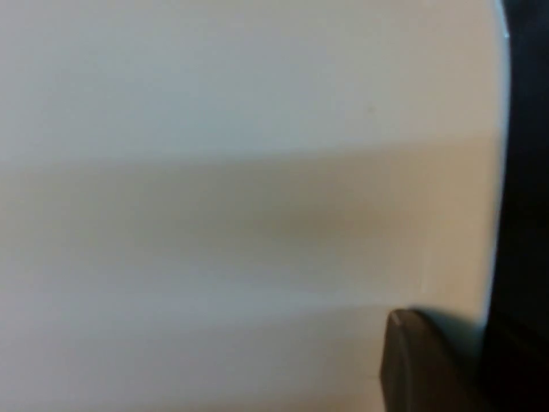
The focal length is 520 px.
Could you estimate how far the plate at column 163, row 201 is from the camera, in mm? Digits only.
119
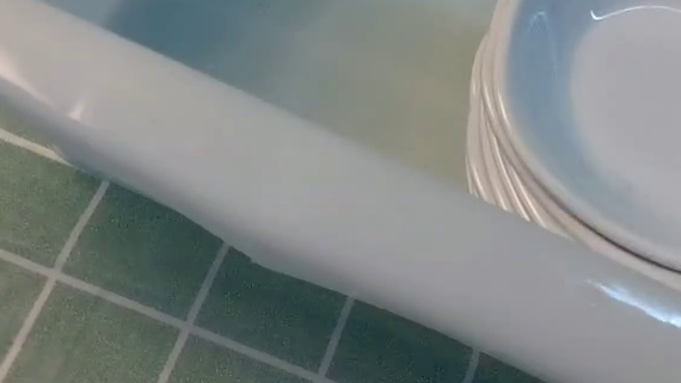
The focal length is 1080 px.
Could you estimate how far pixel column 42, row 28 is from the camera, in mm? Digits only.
251
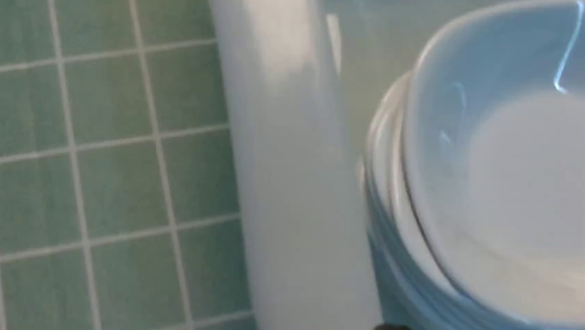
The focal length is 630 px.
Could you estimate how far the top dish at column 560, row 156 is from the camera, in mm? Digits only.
248
